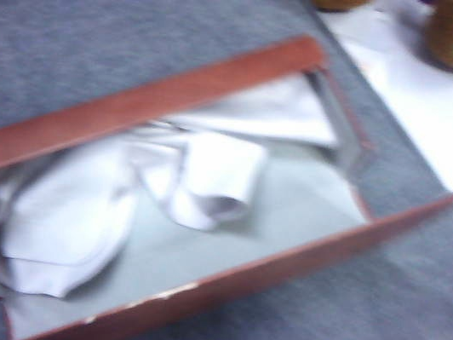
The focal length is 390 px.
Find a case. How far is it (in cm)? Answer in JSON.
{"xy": [134, 97], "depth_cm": 15.4}
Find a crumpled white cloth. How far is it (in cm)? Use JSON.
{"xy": [98, 204], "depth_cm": 16.0}
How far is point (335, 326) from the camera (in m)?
0.158
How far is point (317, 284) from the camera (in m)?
0.164
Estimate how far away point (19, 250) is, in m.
0.154
